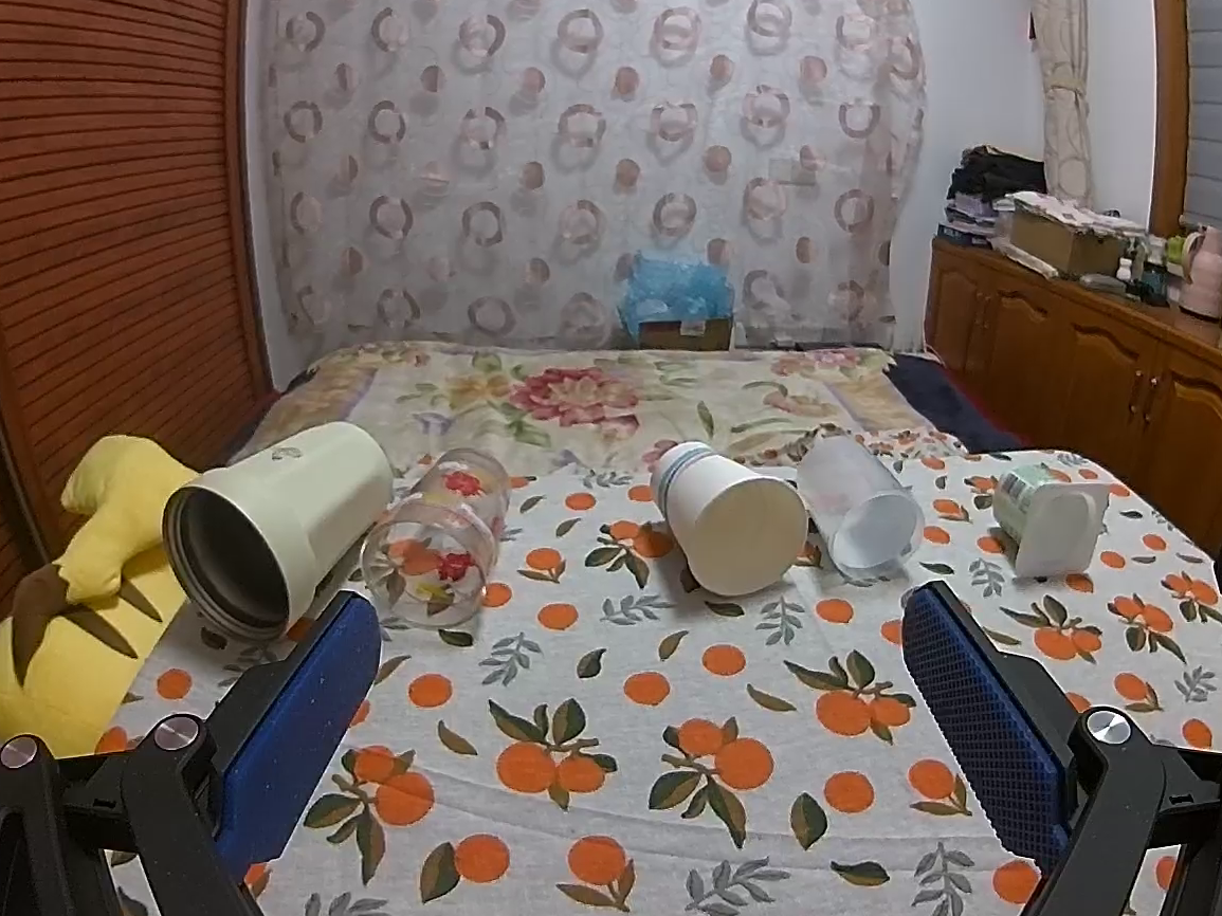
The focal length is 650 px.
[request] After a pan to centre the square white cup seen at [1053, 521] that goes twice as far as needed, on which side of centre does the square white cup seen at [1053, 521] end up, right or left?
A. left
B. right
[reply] A.
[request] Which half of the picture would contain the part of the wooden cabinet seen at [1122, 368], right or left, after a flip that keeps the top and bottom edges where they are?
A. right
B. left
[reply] B.
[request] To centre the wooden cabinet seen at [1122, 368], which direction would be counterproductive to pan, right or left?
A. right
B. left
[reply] B.
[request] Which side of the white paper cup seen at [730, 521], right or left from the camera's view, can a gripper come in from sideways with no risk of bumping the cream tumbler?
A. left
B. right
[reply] B.
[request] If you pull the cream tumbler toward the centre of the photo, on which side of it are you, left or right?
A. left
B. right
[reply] B.
